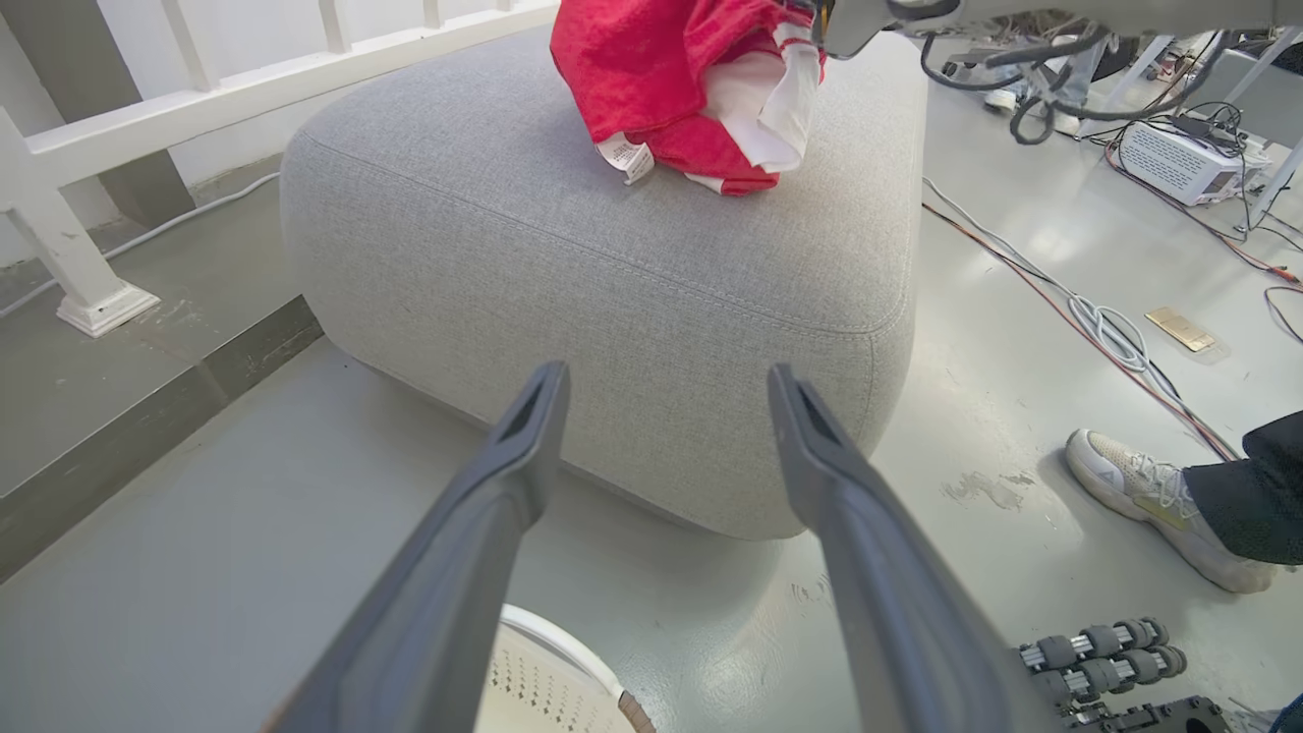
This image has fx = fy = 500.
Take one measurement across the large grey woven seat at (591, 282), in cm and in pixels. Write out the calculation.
Actual size ≈ 52.9 cm
Edges: (287, 269), (915, 296)
Size in pixels = √((915 - 287)² + (296 - 269)²) = 629 px
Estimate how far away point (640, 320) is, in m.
0.33
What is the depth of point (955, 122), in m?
1.82
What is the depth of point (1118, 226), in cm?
140.1
